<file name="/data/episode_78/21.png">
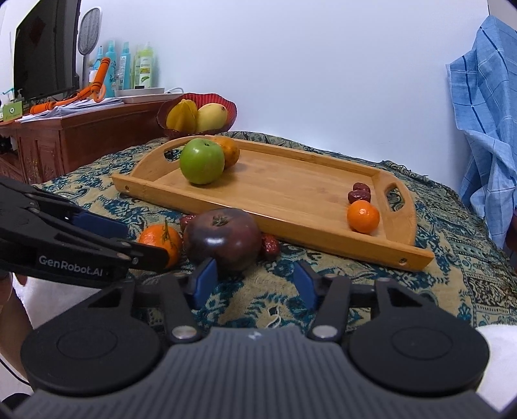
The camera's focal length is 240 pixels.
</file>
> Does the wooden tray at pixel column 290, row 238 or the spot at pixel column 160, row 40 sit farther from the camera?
The spot at pixel column 160, row 40.
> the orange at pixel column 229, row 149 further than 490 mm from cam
No.
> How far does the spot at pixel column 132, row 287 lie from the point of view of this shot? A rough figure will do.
80 mm.
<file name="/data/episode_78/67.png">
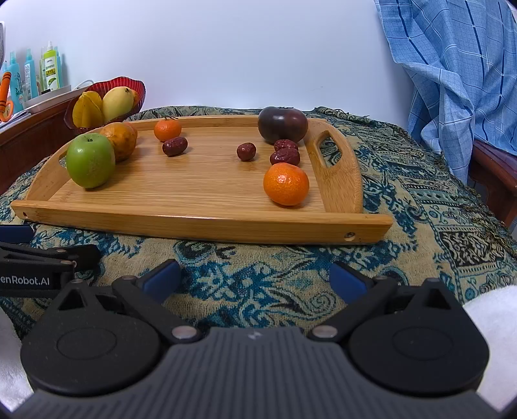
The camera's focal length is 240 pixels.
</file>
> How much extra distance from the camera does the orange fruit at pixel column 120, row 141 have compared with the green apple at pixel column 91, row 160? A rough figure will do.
49 mm.
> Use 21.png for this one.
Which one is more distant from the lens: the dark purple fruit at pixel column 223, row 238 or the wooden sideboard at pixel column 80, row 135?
The wooden sideboard.
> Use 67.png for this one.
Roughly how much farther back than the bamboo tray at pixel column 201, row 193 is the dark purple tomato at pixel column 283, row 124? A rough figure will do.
65 mm.
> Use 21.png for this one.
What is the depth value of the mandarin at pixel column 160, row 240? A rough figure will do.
192 mm.
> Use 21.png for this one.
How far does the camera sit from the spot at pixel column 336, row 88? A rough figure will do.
657 mm.
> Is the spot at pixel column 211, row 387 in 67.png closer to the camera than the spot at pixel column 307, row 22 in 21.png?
Yes.
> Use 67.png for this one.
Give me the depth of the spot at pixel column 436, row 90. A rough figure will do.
497 mm.
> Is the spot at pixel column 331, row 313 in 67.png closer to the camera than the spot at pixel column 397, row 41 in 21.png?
Yes.
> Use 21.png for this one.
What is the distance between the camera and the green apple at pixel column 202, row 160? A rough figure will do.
286 mm.
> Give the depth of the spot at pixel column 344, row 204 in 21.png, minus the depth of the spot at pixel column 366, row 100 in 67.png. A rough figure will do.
-330 mm.
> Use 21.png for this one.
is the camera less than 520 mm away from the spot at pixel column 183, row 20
No.
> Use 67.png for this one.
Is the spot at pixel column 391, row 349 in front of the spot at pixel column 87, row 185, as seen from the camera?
Yes.
